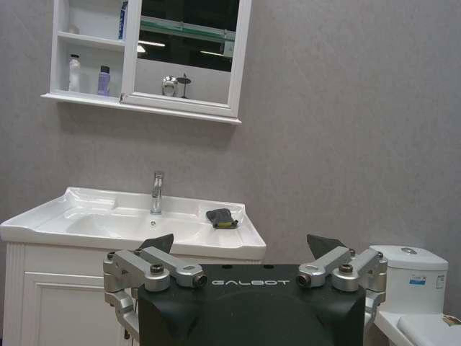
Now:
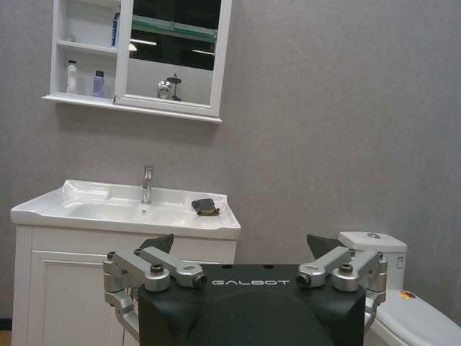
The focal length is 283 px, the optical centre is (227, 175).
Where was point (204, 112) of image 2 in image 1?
[221, 112]
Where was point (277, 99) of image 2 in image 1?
[301, 98]
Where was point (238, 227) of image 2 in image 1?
[263, 245]
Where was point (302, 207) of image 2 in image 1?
[328, 218]
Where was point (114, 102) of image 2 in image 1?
[121, 101]
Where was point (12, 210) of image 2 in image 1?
[3, 225]
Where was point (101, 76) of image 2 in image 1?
[107, 71]
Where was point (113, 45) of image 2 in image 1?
[120, 38]
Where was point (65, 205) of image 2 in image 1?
[66, 216]
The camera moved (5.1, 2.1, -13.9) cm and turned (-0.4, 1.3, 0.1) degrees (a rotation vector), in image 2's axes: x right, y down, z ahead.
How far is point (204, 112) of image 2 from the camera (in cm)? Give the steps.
Same point in image 1: (221, 112)
Lens distortion: small
Corrected for the turn = (221, 112) rotated by (0.4, -1.3, -0.1) degrees = (214, 110)
Parallax in x = 214 - 204 = 10 px
Pixels from centre = 214 - 227 = -13 px
Depth = (focal length · move right - pixels from centre · move ahead) / parallax = (283 · 5.1 - (-13) · (-13.9)) / 10 = (1443.3 - 180.7) / 10 = 1262.6 / 10 = 126.3 cm
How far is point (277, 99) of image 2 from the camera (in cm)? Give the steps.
Same point in image 1: (301, 98)
Lens distortion: small
Corrected for the turn = (301, 98) rotated by (0.4, -1.3, -0.1) degrees = (294, 96)
Parallax in x = 294 - 277 = 17 px
Pixels from centre = 294 - 227 = 67 px
Depth = (focal length · move right - pixels from centre · move ahead) / parallax = (283 · 5.1 - 67 · (-13.9)) / 17 = (1443.3 - (-931.3)) / 17 = 2374.6 / 17 = 139.7 cm
